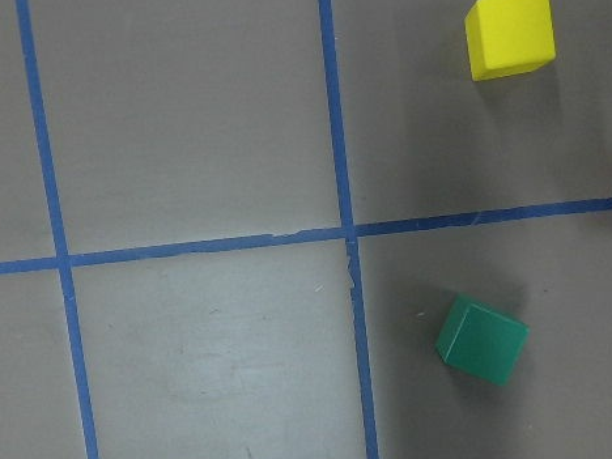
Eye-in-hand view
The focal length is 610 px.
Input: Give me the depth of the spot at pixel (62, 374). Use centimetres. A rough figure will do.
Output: 52 centimetres
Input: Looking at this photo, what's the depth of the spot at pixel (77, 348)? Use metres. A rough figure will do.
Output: 0.51 metres
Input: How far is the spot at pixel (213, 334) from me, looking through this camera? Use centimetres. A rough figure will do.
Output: 51 centimetres
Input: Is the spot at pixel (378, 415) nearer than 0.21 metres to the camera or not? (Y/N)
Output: N
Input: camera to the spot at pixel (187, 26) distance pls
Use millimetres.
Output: 492 millimetres
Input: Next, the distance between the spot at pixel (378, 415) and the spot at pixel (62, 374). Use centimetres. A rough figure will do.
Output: 27 centimetres
